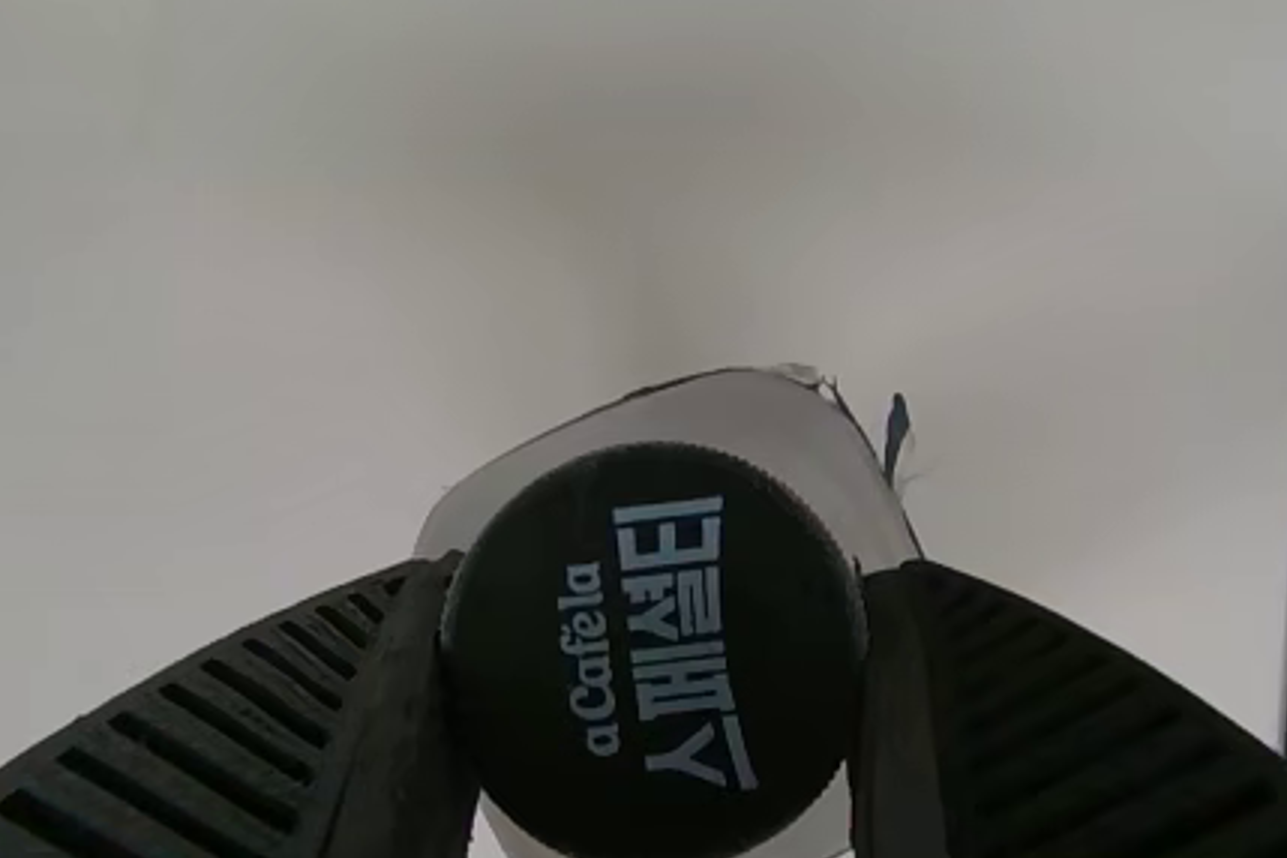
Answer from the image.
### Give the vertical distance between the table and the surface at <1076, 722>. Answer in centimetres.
23.4 centimeters.

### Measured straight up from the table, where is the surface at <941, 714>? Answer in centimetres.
23.2 centimeters.

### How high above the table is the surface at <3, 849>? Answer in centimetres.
24.8 centimeters.

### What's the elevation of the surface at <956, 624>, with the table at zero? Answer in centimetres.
22.1 centimeters.

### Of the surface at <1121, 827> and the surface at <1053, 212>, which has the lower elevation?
The surface at <1053, 212>.

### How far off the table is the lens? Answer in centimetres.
32.6 centimeters.

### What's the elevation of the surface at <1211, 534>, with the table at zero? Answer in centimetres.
0.0 centimeters.

